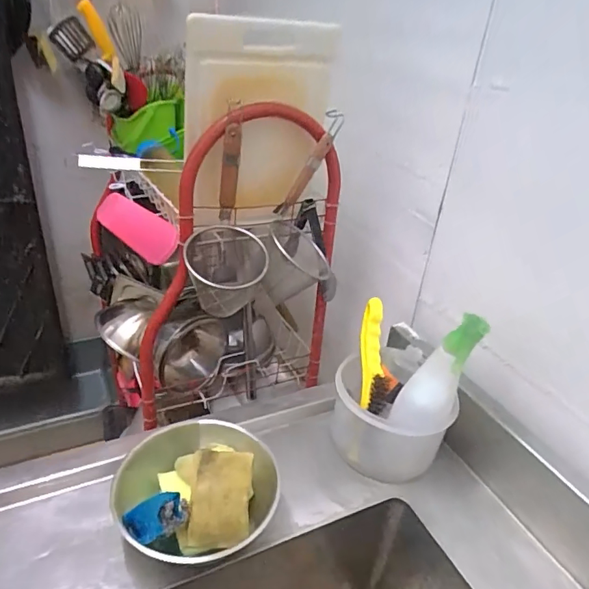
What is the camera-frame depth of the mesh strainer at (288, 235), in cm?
81.3
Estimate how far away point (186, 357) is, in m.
0.926
